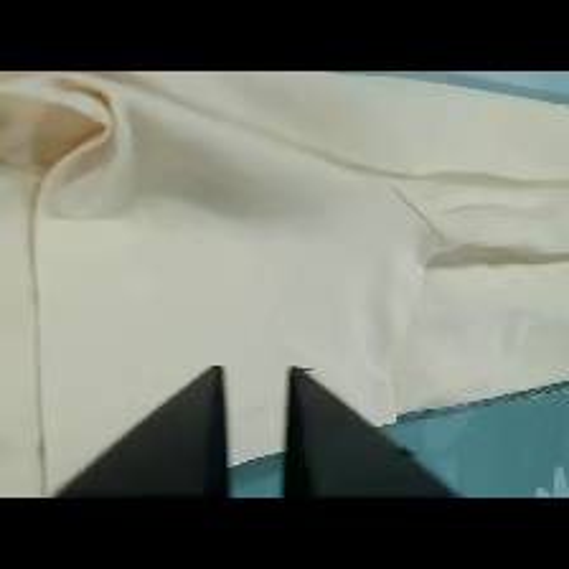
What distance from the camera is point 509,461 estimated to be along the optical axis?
39.0 centimetres

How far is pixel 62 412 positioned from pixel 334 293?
0.459 ft

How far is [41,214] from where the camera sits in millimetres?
236

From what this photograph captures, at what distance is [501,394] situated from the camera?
38.1 centimetres

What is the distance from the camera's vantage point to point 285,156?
0.28 meters

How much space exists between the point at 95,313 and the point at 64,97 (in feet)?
0.28

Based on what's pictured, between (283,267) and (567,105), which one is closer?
(283,267)

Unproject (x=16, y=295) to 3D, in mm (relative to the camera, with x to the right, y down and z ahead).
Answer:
(-96, 1, 236)

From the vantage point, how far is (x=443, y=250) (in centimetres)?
34.0

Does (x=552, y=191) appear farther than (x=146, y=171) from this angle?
Yes

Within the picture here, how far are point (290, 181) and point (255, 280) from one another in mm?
50

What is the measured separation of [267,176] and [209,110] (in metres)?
0.04

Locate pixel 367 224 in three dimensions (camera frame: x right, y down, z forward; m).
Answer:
(0.052, -0.036, 0.312)

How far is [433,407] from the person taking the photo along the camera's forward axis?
353 millimetres

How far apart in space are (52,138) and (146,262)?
6.1cm

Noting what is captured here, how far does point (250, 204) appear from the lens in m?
0.28

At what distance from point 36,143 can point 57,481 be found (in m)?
0.14

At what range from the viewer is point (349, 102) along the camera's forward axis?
296mm

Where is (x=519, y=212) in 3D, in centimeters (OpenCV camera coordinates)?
(15.3, -4.9, 36.6)

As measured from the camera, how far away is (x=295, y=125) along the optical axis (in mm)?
284

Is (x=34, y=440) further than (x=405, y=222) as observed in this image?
No
